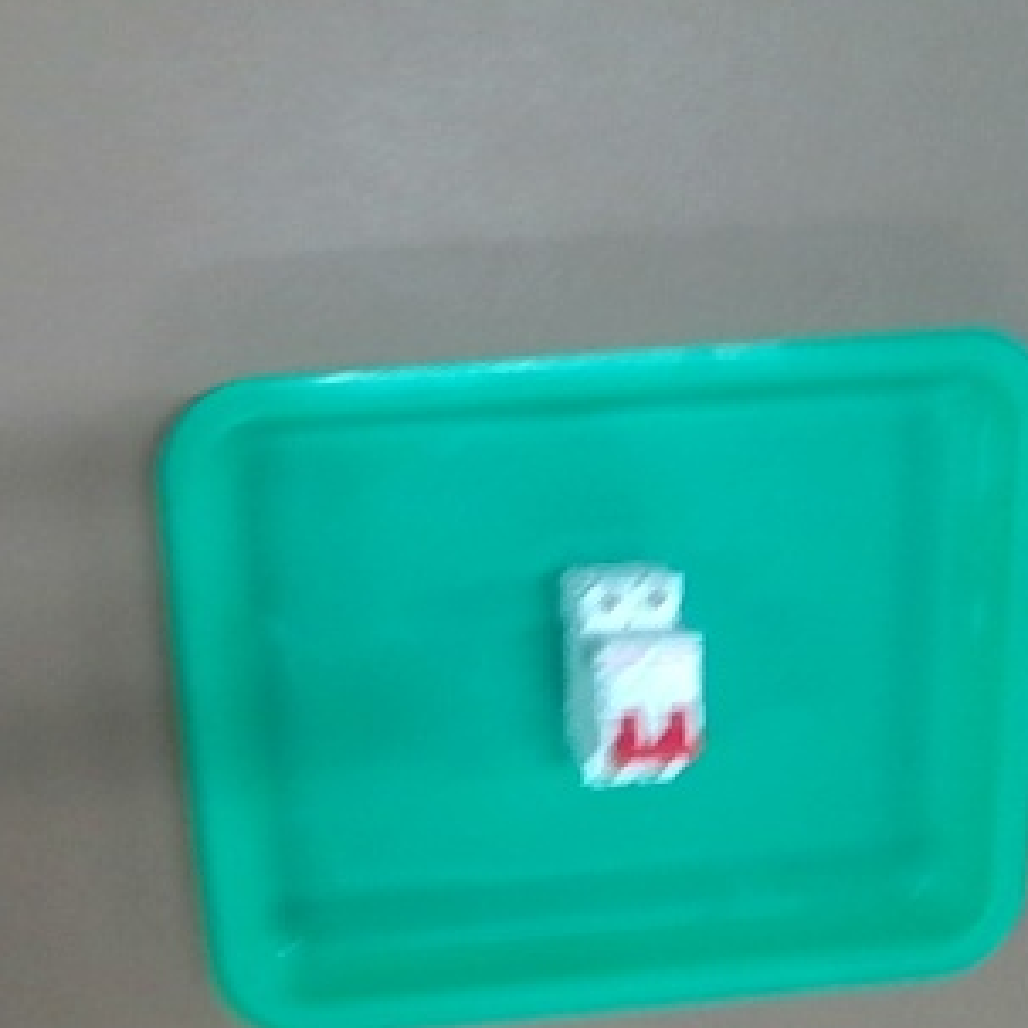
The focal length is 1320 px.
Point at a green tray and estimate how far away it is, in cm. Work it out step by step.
Position in the image: (415, 866)
Edges: (600, 358), (644, 1004)
Apparent size = √((644 − 600)² + (1004 − 358)²) = 647 px
True size ≈ 26.5 cm
Distance from the camera = focal length × true size / apparent size = 1320 × 26.5 / 647 = 54.1 cm
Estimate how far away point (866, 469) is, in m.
0.516
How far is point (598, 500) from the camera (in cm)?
51.2
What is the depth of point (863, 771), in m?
0.549
